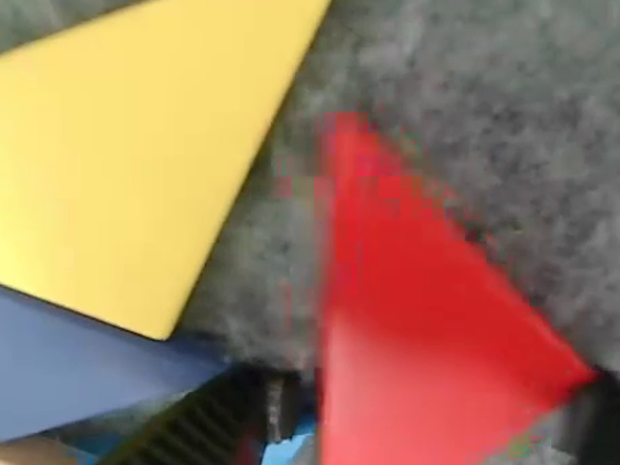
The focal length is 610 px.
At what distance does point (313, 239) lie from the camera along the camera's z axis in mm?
112

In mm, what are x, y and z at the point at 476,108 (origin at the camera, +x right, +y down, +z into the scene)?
(27, -20, 99)

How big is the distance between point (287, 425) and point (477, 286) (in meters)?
0.05

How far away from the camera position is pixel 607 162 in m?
0.10

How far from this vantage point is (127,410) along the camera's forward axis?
13.1cm

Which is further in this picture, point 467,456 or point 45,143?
point 467,456

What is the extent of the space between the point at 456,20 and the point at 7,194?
0.251 feet

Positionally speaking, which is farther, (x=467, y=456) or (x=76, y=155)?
(x=467, y=456)

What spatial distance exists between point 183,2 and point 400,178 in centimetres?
4.3

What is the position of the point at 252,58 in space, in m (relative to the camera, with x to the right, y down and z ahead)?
(-0.008, -0.026, 0.092)

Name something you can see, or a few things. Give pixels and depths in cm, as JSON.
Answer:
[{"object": "red triangle", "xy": [417, 329], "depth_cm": 11.5}]

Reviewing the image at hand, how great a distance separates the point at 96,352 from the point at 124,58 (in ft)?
0.18

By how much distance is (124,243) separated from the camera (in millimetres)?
105

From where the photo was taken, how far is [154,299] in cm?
10.9

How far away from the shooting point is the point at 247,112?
9.5 centimetres

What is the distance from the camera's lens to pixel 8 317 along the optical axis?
0.11 meters

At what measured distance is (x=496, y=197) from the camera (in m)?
0.10
